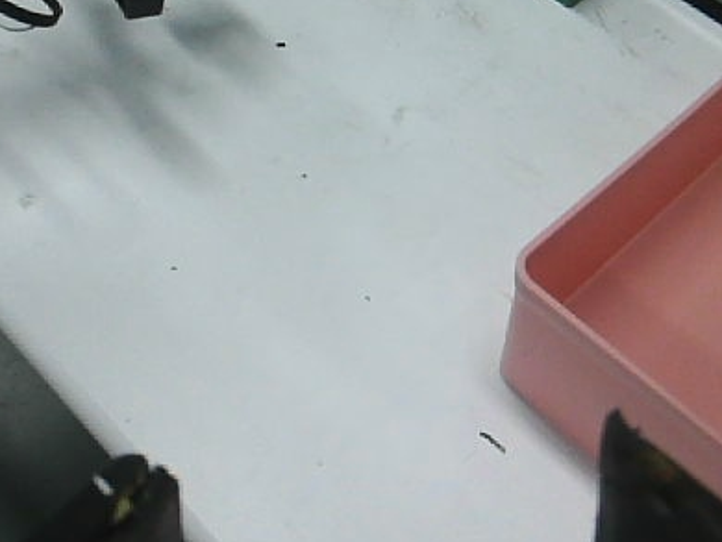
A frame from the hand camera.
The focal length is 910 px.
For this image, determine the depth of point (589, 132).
roughly 56.2 centimeters
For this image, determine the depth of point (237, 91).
roughly 56.3 centimeters
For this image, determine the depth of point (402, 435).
roughly 45.0 centimeters
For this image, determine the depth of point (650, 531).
roughly 9.5 centimeters
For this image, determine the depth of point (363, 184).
roughly 53.2 centimeters
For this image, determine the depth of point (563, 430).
roughly 44.9 centimeters
